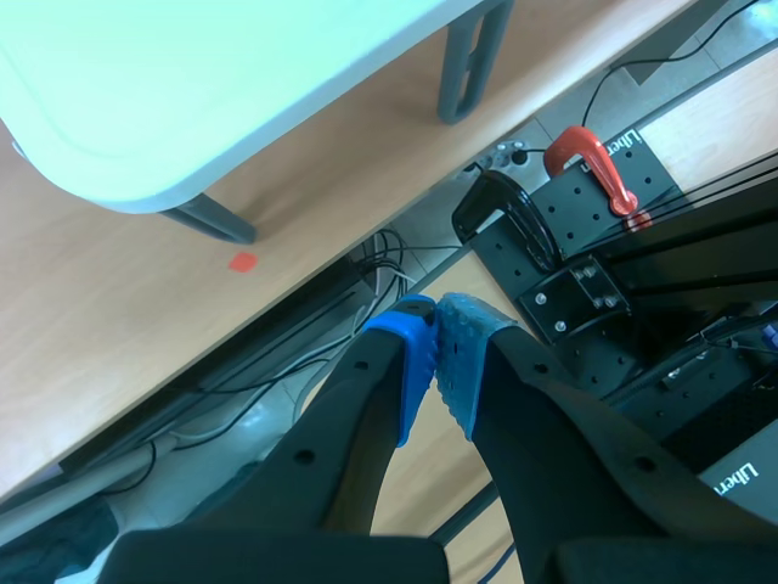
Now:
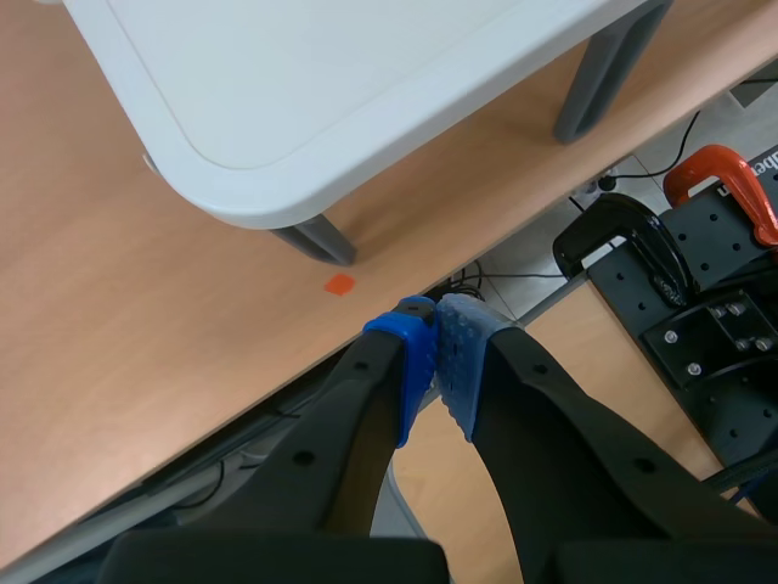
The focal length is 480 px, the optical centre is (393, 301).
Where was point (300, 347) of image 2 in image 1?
[208, 324]
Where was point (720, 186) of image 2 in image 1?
[582, 163]
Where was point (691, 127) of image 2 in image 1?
[592, 101]
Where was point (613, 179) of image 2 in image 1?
[524, 152]
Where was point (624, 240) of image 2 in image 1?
[502, 213]
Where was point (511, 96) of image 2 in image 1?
[399, 78]
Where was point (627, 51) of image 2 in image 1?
[486, 42]
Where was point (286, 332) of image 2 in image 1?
[192, 310]
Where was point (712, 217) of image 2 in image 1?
[576, 190]
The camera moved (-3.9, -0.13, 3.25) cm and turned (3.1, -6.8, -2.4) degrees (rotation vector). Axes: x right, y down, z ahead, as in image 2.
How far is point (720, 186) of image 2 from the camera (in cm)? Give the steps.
Match in image 1: (582, 163)
Lens distortion: small
Corrected for the turn = (582, 163) rotated by (-3.1, 6.8, 2.4) degrees = (654, 193)
Parallax in x = 654 - 720 = -66 px
Pixels from centre = 654 - 393 = 261 px
Depth = (focal length * move right - pixels from centre * move ahead) / parallax = (480 * (-3.9) - 261 * 3.25) / (-66) = (-1872 - 848.25) / (-66) = -2720.25 / (-66) = 41.2 cm
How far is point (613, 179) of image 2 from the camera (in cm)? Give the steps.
Match in image 1: (524, 152)
Lens distortion: small
Corrected for the turn = (524, 152) rotated by (-3.1, 6.8, 2.4) degrees = (591, 181)
Parallax in x = 591 - 613 = -22 px
Pixels from centre = 591 - 393 = 198 px
Depth = (focal length * move right - pixels from centre * move ahead) / parallax = (480 * (-3.9) - 198 * 3.25) / (-22) = (-1872 - 643.5) / (-22) = -2515.5 / (-22) = 114.3 cm
